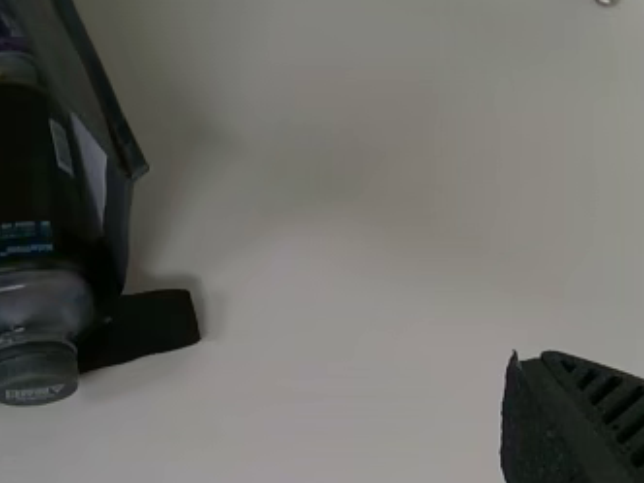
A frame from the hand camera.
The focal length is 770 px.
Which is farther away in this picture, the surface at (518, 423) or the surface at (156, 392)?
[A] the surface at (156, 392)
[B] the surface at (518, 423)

[A]

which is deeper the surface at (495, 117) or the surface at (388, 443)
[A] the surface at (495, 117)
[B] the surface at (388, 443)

[A]

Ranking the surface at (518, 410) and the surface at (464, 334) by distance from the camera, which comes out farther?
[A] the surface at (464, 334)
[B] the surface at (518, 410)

[A]

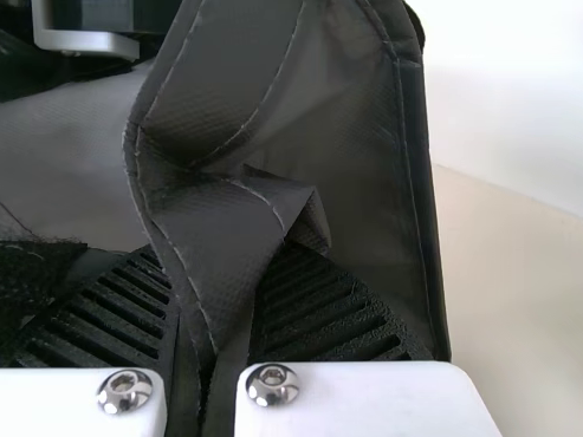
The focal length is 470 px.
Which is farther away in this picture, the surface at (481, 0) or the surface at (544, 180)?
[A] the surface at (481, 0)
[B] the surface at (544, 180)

[B]

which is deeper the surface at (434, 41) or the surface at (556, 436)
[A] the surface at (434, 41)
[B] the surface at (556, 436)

[A]

